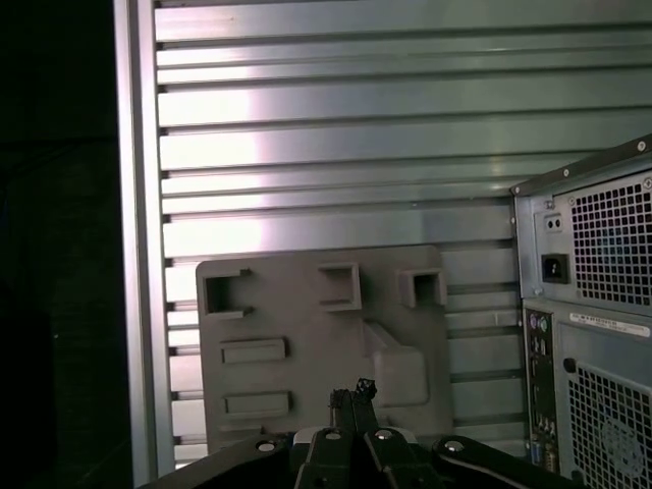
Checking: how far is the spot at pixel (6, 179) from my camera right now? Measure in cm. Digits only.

108.4

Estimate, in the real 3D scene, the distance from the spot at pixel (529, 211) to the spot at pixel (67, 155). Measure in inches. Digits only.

50.7

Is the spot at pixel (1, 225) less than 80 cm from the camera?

no

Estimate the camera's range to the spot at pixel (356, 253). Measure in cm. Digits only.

36.3

